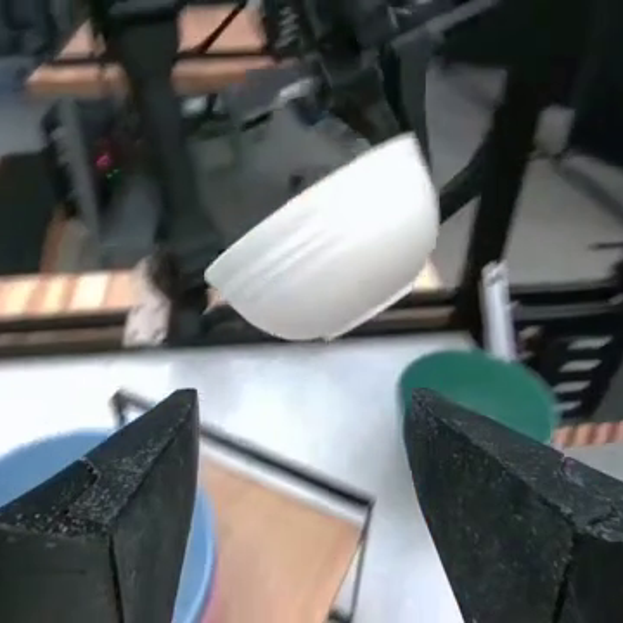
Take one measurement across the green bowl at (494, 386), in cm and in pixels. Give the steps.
Actual size: about 15.2 cm
Opposite edges: (403, 374), (555, 406)
Apparent size = sqrt((555 - 403)^2 + (406 - 374)^2) = 155 px
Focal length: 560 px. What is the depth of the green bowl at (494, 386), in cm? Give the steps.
Distance = focal length * actual size / apparent size = 560 * 15.2 / 155 = 54.9 cm
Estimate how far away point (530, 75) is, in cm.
53.7
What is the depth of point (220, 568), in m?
0.349
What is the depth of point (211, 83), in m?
2.047
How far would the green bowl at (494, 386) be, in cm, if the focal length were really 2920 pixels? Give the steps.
Distance = focal length * actual size / apparent size = 2920 * 15.2 / 155 = 286.3 cm
